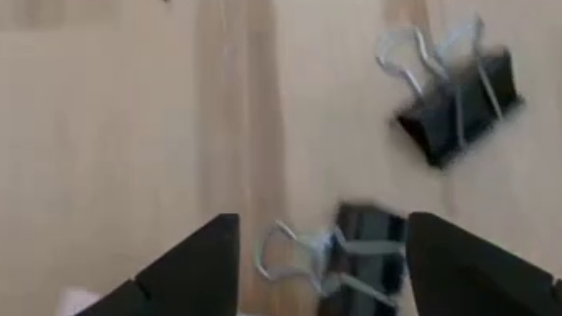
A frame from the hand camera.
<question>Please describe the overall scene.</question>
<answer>A slightly blurred view looks down on a light wooden surface with darker bands in its grain. Two black binder clips with silver wire handles lie on the right-hand side, one near the top and one near the bottom. Two dark gripper fingers extend into the view from the bottom edge, with the lower clip between them, and a small part of a pale object is visible at the lower left.</answer>
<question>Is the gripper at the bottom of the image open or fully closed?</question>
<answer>Open</answer>
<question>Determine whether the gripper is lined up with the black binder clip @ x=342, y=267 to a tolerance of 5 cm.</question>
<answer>yes</answer>
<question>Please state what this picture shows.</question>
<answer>The picture shows two black binder clips with silver wire handles on a light wooden surface, viewed from above with the dark fingers of a gripper at the bottom edge.</answer>
